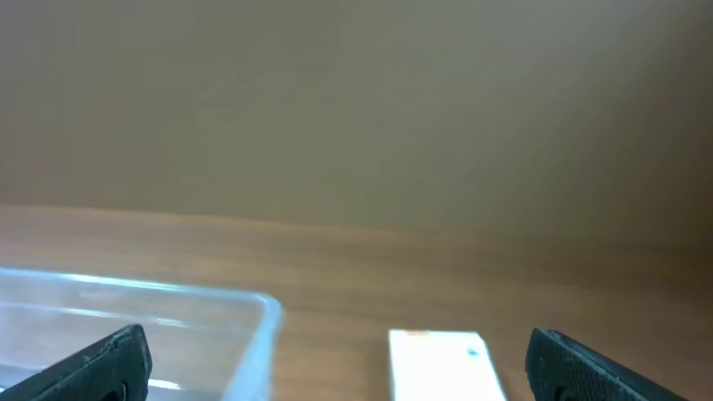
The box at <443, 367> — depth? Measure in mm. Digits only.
318
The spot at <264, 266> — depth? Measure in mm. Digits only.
524
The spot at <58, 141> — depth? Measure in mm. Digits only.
637
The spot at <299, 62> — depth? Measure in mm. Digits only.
558
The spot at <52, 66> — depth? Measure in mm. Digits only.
590
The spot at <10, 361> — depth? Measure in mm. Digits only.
353
